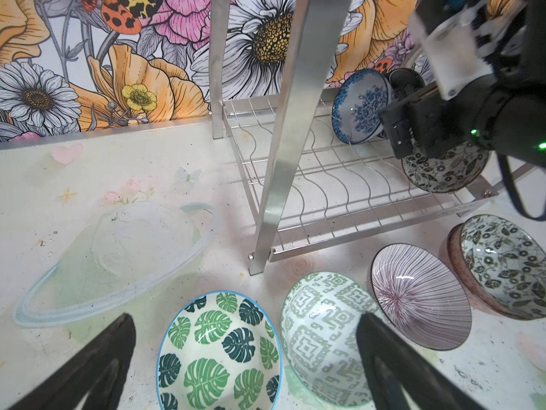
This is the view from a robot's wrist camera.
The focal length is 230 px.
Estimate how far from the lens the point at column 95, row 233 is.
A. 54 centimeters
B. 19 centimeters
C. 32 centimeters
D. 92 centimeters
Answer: C.
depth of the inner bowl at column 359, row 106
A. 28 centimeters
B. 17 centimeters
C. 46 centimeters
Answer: C.
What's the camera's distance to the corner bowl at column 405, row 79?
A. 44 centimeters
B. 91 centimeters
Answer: A.
